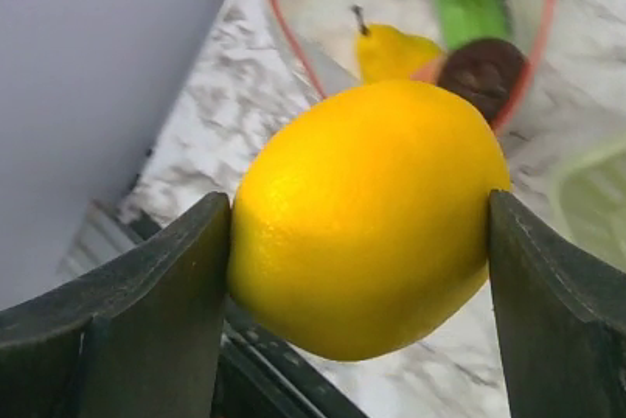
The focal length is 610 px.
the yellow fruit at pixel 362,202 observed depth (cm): 12.4
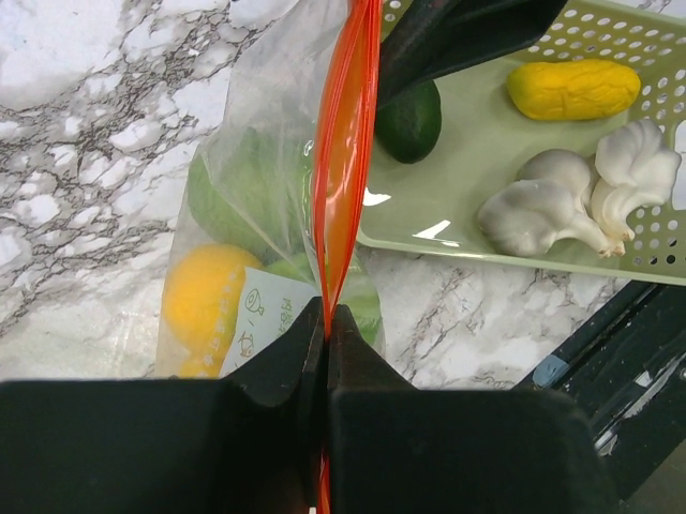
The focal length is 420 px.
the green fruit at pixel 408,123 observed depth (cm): 31.6
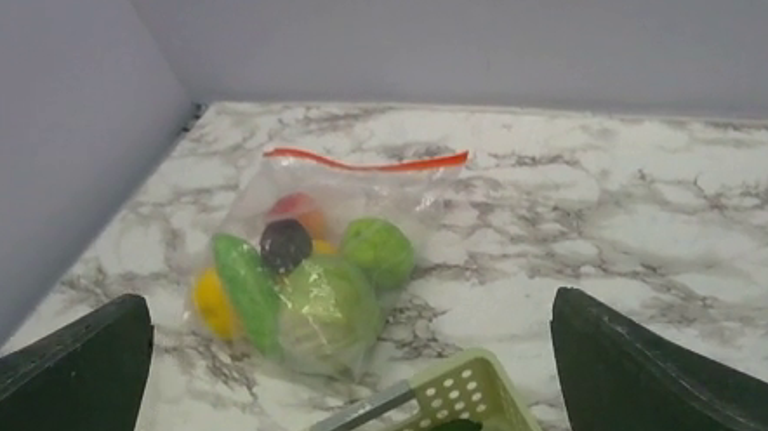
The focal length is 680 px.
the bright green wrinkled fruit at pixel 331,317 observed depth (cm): 56.7
